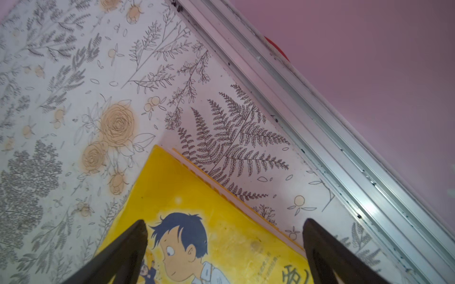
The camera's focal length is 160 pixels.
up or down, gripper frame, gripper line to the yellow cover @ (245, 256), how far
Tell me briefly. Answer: Move 1.5 inches down.
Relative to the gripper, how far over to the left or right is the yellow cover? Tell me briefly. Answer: 0.6 inches to the right, roughly.
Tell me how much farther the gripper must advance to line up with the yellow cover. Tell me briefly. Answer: 0.3 inches from the fingertips.
